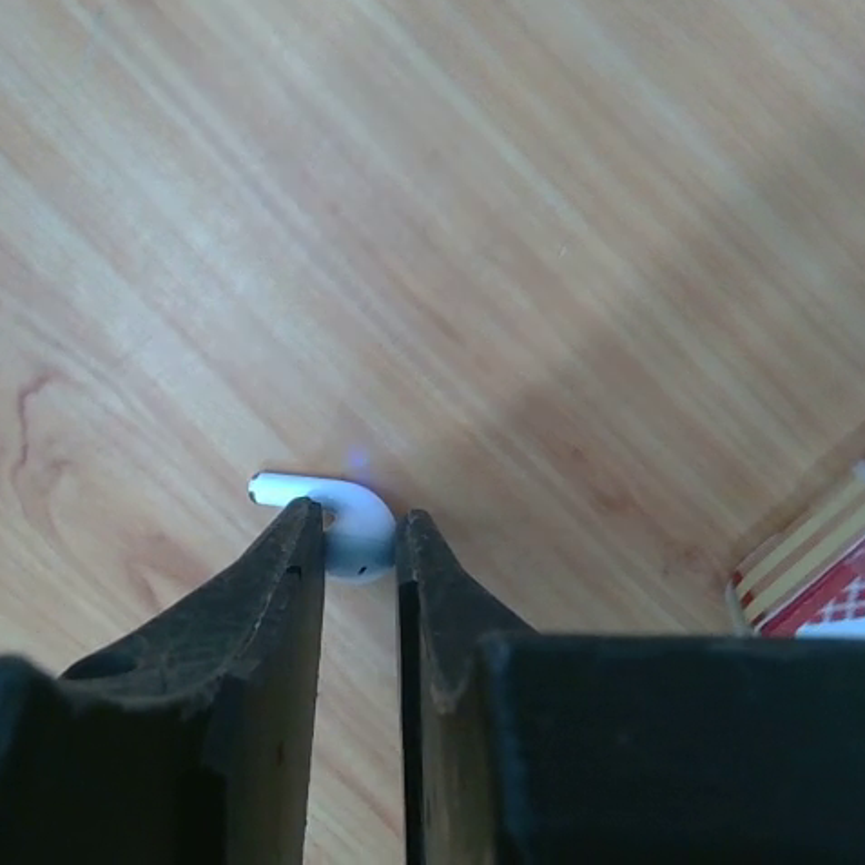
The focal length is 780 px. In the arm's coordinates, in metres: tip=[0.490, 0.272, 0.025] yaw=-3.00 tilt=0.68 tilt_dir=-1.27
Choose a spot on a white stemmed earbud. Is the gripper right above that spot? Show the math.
White stemmed earbud: pixel (358, 534)
Going straight down, the gripper lands at: (361, 516)
Offset right in the picture ≈ -0.001 m
Offset up in the picture ≈ -0.004 m
Picture right, in the arm's axes = (cos(yaw), sin(yaw)) = (cos(-3.00), sin(-3.00)) = (-0.990, -0.141)
Picture up, in the arm's axes = (-sin(yaw), cos(yaw)) = (0.141, -0.990)
Move = offset right * picture right + offset up * picture up = -0.001 * (-0.990, -0.141) + (-0.004) * (0.141, -0.990) = (0.000, 0.004) m
Target = tip + move = (0.490, 0.272) + (0.000, 0.004) = (0.490, 0.276) m
Distance to move = sqrt(0.000^2 + 0.004^2) = 0.004 m
Lined up (within 0.02 m)? 0.004 < 0.02, so yes
